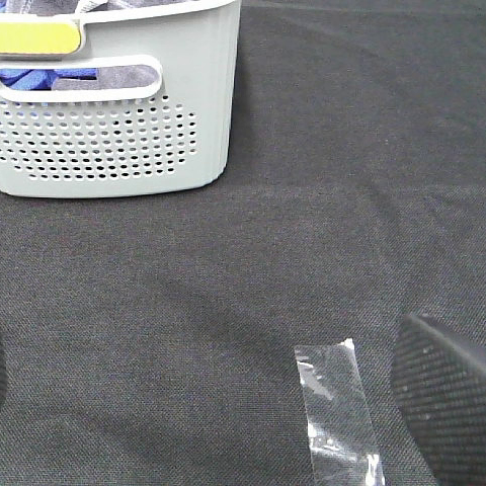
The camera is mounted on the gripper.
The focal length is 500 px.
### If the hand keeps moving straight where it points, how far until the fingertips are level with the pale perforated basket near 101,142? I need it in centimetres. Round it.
31 centimetres.

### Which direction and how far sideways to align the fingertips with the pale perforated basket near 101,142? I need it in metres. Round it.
Left: 0.08 metres.

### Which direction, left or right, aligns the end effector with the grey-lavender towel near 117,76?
Left.

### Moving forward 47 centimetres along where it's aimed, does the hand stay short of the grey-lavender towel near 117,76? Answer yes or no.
No.

